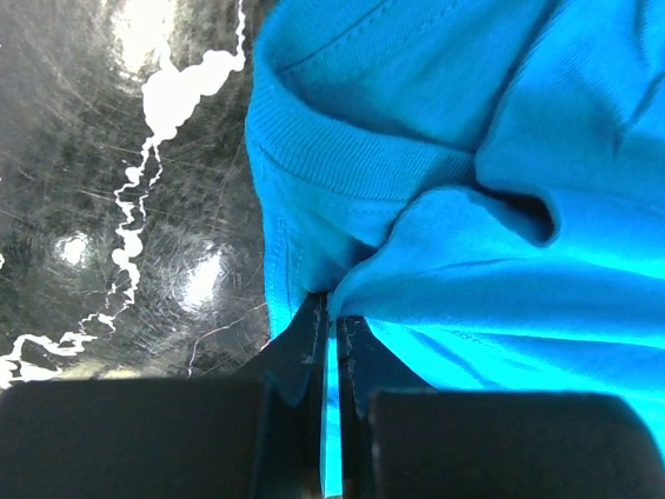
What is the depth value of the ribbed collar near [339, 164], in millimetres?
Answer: 103 mm
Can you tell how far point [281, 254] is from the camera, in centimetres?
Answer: 12.8 cm
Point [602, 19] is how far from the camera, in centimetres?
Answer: 8.2 cm
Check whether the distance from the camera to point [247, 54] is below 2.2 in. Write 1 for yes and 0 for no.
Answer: 0
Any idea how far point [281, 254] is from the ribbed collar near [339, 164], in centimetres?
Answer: 3.6 cm
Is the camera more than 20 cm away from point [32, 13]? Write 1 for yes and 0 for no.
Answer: 0
